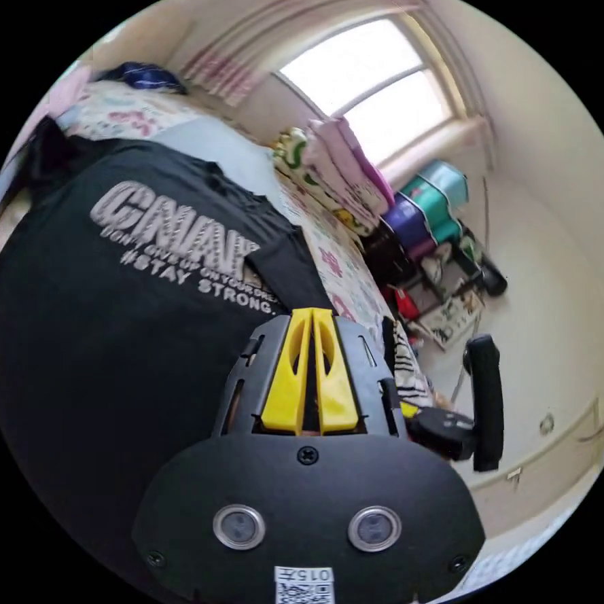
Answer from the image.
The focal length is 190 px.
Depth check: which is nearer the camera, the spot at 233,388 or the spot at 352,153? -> The spot at 233,388.
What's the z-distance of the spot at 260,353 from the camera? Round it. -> 3 inches.
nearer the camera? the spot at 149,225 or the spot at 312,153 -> The spot at 149,225.
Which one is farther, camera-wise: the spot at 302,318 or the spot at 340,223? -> The spot at 340,223.
